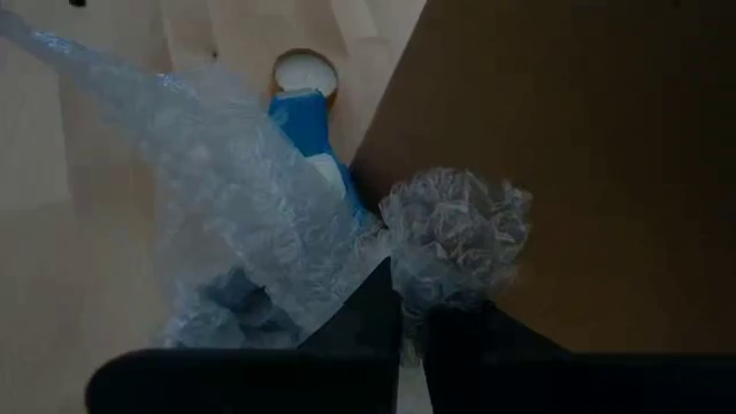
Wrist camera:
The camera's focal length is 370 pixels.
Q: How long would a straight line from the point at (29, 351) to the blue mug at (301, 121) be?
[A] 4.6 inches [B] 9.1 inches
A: B
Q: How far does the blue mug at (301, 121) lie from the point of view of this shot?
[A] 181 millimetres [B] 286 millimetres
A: B
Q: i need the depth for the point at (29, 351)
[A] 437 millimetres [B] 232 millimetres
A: B
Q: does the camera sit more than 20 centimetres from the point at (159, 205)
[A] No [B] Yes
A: B
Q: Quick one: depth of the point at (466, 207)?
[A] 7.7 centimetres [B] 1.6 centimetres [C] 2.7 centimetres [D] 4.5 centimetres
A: A
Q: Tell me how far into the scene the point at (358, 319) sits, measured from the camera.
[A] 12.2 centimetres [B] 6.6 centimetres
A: B
